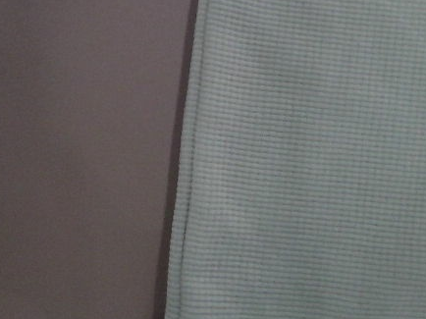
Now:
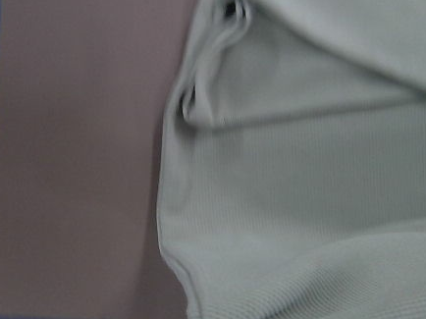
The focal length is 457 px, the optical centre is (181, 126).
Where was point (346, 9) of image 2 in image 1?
out of view
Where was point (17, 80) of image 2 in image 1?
out of view
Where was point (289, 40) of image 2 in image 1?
out of view
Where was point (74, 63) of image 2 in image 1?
out of view
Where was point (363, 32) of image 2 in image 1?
out of view
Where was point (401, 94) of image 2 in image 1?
out of view
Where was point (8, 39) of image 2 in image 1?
out of view
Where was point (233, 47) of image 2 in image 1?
out of view
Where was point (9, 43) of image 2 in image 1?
out of view
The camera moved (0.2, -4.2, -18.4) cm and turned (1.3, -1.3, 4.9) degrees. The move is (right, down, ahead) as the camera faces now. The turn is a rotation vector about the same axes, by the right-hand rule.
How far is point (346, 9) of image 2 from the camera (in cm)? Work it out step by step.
In image 1: out of view, so can't triangulate
Estimated depth: about 35.8 cm
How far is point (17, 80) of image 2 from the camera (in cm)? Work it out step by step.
In image 1: out of view, so can't triangulate
Estimated depth: about 36.1 cm
